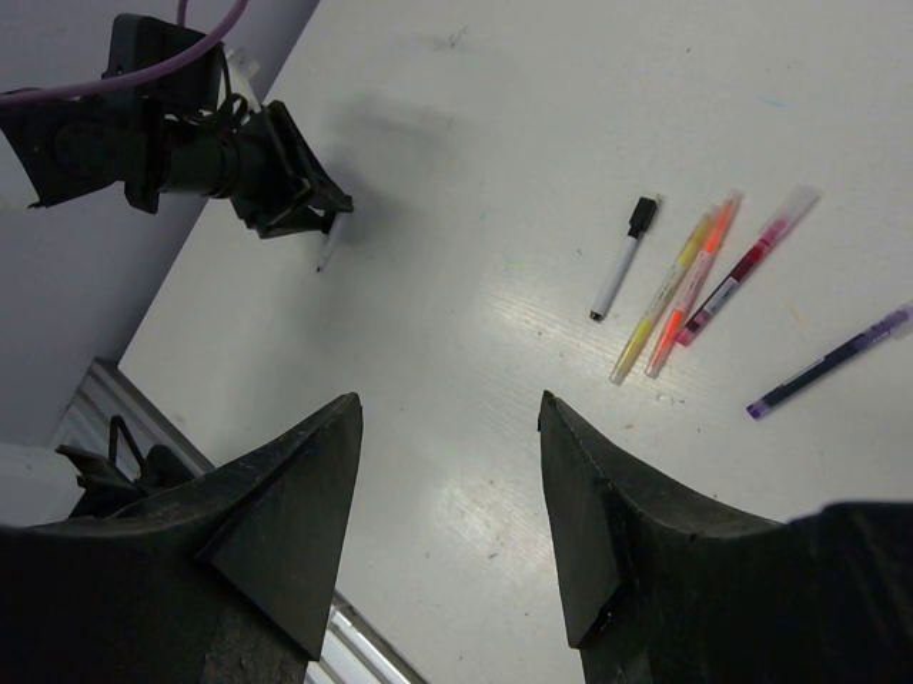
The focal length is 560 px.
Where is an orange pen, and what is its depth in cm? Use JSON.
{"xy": [702, 264], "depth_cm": 41.5}
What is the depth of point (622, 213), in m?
0.46
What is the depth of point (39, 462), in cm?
43.9
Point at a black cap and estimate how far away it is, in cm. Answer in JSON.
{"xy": [642, 217], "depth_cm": 43.9}
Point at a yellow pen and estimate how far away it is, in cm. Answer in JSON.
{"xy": [635, 345], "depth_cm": 42.4}
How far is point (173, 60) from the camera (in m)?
0.37
